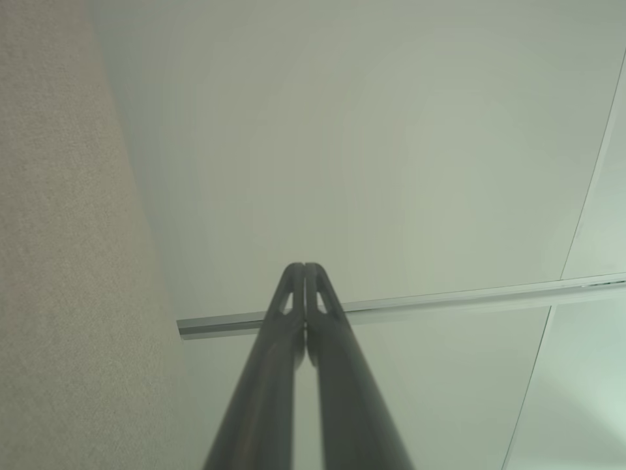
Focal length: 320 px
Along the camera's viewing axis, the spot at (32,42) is 22.8 centimeters out.
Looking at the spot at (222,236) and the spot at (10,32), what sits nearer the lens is the spot at (10,32).
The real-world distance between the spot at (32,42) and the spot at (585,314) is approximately 129.7 centimeters.
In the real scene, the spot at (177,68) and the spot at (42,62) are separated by 39.5 centimeters, point to point.
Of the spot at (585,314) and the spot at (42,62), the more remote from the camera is the spot at (585,314).
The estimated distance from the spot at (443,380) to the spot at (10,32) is 112.3 centimeters.
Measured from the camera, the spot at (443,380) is 95.0 centimeters away.
